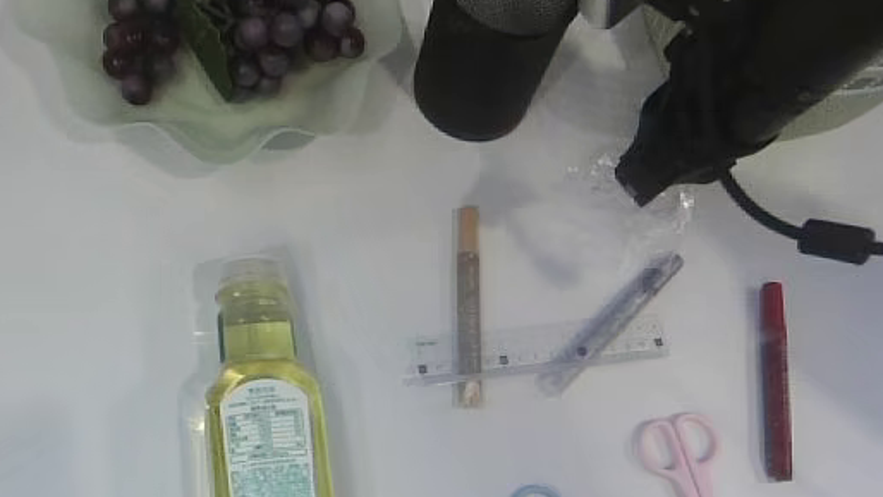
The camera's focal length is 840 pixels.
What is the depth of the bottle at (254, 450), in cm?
41.3
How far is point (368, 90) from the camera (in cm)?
55.8
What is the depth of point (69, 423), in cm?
46.4
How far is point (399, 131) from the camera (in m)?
0.551
